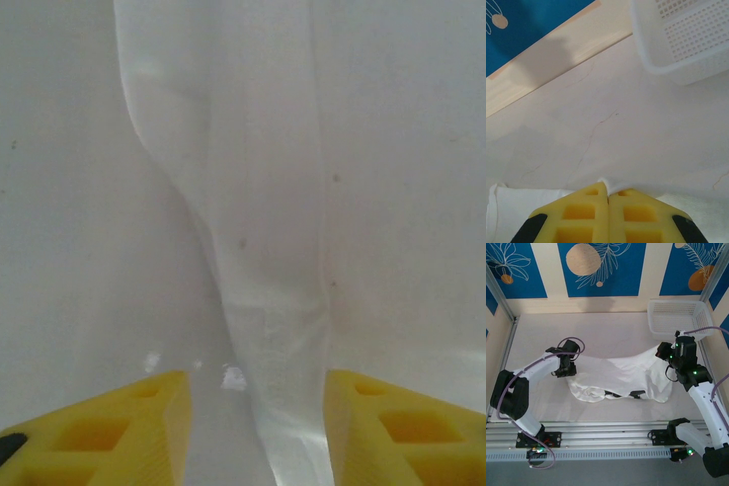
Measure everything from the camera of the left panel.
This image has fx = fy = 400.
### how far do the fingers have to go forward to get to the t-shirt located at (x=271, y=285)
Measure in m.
0.053 m

